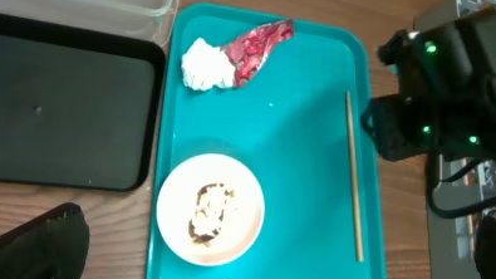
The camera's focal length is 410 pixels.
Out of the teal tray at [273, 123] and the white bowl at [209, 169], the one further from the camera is the teal tray.
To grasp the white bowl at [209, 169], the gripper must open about 12 cm.
